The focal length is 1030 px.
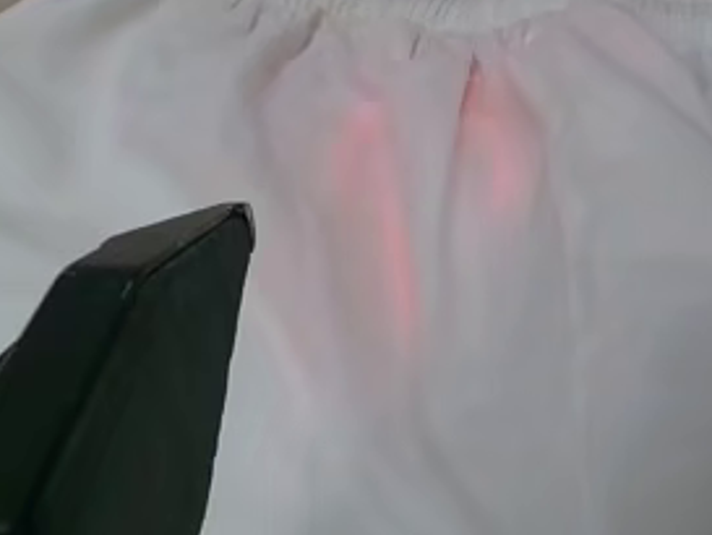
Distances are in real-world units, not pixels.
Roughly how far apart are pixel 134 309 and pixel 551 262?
0.133 m

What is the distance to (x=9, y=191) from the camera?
24.9 cm

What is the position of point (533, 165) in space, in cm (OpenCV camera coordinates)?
(3.7, -2.1, 21.1)

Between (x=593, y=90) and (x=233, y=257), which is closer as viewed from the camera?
(x=233, y=257)

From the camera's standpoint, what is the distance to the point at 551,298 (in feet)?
0.642

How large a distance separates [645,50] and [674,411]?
0.086 meters

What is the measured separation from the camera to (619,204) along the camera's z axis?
0.201 m

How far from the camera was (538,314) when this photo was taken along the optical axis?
195mm

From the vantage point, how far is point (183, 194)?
9.33 inches

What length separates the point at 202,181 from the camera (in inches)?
9.35

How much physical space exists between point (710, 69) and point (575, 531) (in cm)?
10.5

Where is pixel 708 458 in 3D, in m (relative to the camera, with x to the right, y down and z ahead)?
(0.061, 0.033, 0.174)

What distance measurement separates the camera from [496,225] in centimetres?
20.7

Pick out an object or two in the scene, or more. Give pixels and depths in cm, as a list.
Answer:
- waistband [702, 6]: 22.7 cm

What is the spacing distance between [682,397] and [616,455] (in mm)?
16

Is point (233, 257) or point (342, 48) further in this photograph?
point (342, 48)

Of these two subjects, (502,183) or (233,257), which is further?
(502,183)

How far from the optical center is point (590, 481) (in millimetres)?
178
